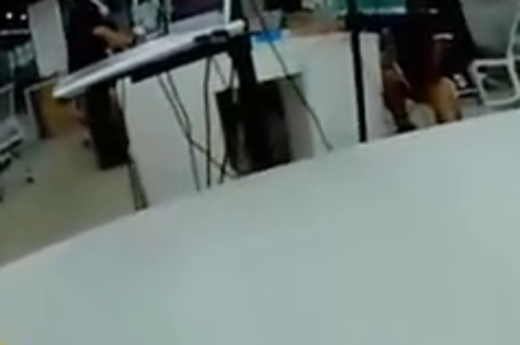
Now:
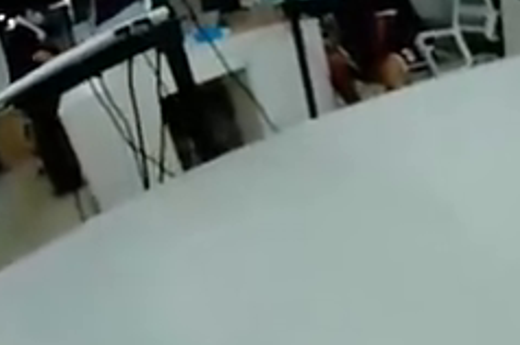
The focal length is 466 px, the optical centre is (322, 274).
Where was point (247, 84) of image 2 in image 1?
[302, 88]
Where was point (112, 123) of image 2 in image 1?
[173, 114]
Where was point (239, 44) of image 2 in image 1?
[297, 48]
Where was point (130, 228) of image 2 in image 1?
[188, 220]
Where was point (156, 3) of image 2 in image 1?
[234, 15]
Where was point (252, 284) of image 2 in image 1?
[301, 287]
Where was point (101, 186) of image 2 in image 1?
[149, 169]
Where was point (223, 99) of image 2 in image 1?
[277, 101]
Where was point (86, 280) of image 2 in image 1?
[149, 262]
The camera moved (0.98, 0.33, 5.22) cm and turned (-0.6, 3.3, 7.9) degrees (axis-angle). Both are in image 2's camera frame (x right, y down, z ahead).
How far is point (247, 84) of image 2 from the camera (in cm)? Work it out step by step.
Same point in image 1: (302, 88)
Lens distortion: too large to triangulate
Depth ≈ 190.5 cm
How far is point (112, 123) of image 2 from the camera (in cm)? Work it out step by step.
Same point in image 1: (173, 114)
Lens distortion: too large to triangulate
Depth ≈ 166.5 cm
